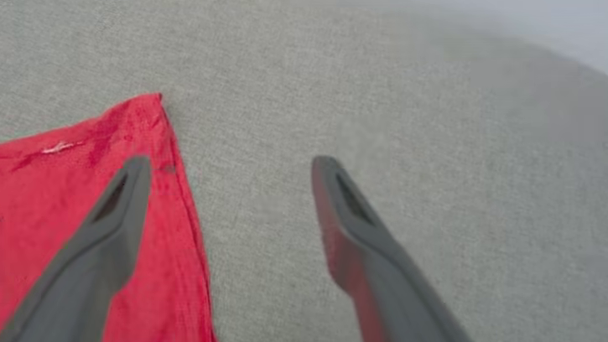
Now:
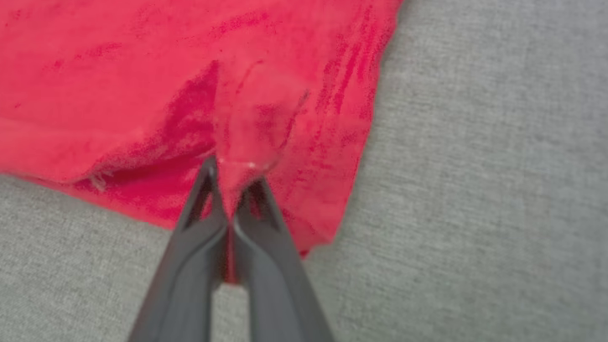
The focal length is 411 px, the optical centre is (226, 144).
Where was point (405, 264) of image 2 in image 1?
out of view
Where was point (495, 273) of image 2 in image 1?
out of view
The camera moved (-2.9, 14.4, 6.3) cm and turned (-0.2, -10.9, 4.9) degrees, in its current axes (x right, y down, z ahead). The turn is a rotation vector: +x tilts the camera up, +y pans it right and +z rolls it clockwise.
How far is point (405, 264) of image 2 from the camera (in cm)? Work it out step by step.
In image 1: out of view, so can't triangulate
Depth by eye ≈ 13.6 cm
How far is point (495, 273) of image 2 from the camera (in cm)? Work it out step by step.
In image 1: out of view, so can't triangulate
Depth by eye ≈ 13.0 cm
